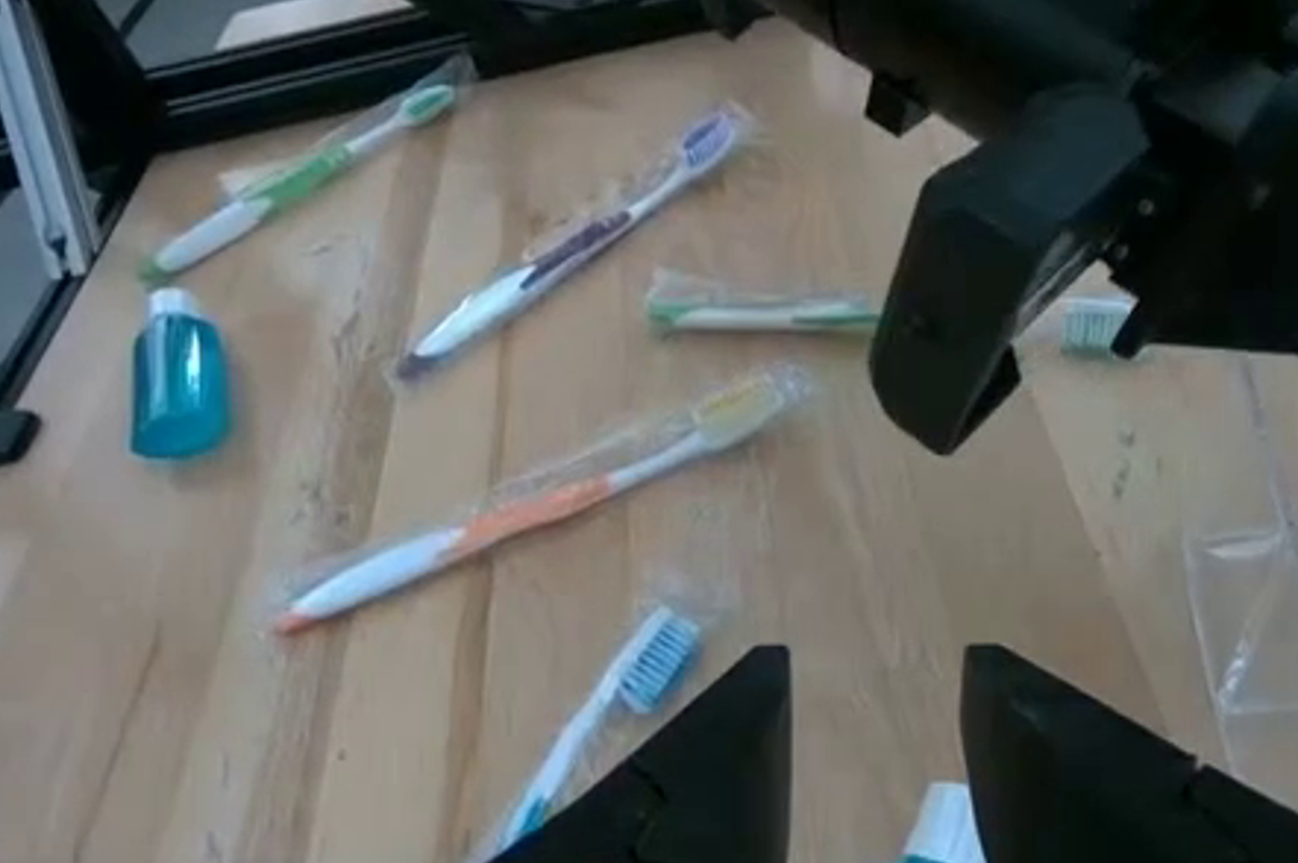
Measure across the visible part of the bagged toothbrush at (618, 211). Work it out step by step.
Actual size ≈ 19.5 cm
Edge pixels: (399, 380), (746, 114)
Size in the image = √((746 - 399)² + (380 - 114)²) = 437 px
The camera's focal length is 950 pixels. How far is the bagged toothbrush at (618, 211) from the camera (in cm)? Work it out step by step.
Depth = focal length × actual size / size in the image = 950 × 19.5 / 437 = 42.4 cm
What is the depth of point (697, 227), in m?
0.409
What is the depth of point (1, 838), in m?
0.277
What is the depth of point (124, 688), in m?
0.305
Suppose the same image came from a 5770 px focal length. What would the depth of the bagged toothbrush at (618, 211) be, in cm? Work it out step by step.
Depth = focal length × actual size / size in the image = 5770 × 19.5 / 437 = 257.5 cm
